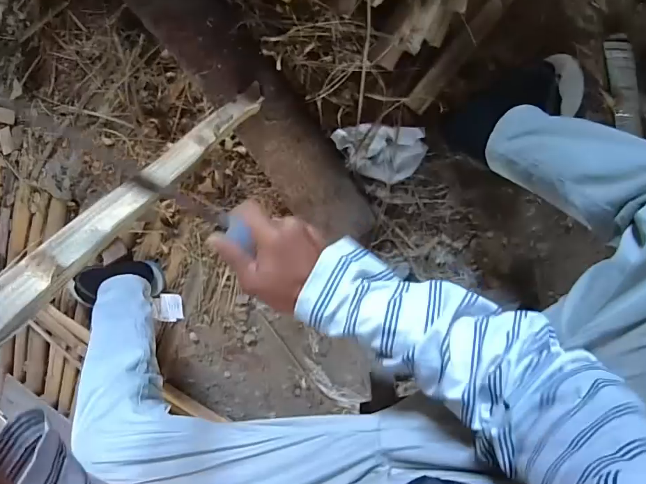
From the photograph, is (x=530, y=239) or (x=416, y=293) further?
(x=530, y=239)

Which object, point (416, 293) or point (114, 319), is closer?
point (416, 293)

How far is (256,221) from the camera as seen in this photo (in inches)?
15.22

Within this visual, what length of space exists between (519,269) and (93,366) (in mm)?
758

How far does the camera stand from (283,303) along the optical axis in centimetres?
39.9

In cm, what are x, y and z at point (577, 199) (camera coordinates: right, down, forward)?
(27.3, -5.1, 39.9)

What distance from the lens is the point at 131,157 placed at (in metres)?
0.772

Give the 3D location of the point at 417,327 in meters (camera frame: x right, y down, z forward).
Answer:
(0.085, 0.074, 0.371)

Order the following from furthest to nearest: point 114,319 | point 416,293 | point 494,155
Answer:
1. point 114,319
2. point 494,155
3. point 416,293

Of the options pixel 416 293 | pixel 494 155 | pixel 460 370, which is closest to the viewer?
pixel 460 370

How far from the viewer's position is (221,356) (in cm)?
92.9

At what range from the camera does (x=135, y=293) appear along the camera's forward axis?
0.755 meters

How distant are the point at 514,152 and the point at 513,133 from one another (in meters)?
0.031

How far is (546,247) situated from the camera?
0.716 meters

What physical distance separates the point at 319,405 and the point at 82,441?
54.9 centimetres

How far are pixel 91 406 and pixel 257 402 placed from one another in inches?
19.42

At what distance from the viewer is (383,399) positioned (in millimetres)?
568

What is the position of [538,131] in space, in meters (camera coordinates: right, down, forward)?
(0.265, -0.138, 0.465)

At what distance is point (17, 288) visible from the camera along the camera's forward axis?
219 millimetres

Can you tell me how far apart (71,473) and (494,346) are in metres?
0.342

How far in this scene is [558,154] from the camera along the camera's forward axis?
16.77 inches

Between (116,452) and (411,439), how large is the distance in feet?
1.201
